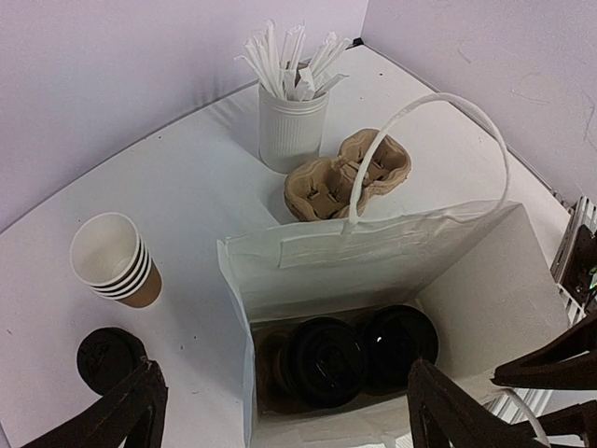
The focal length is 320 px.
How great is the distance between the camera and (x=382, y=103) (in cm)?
64.7

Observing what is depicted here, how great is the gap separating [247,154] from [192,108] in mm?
193

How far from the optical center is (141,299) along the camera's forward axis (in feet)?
1.160

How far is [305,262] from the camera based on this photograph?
21.3 cm

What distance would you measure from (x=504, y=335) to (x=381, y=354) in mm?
127

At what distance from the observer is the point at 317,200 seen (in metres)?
0.471

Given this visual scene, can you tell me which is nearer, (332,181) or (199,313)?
(199,313)

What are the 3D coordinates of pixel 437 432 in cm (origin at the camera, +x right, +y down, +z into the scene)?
(4.6, 6.6, 7.4)

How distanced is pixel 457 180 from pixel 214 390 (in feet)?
1.787

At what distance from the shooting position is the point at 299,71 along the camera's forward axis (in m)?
0.352

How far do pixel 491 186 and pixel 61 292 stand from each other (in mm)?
795

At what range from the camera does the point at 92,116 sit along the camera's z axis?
0.461 m

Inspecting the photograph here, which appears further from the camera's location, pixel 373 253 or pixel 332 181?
pixel 332 181

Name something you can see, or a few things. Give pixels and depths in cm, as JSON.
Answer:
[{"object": "loose black lid", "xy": [109, 357], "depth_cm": 31.6}, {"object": "white handled paper bag", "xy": [392, 253], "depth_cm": 23.5}]

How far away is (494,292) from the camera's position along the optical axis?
0.838 feet

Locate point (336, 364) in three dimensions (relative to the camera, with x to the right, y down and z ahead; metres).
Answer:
(0.044, 0.136, 0.271)

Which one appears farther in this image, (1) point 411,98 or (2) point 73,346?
(1) point 411,98

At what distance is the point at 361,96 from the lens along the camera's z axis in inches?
25.73
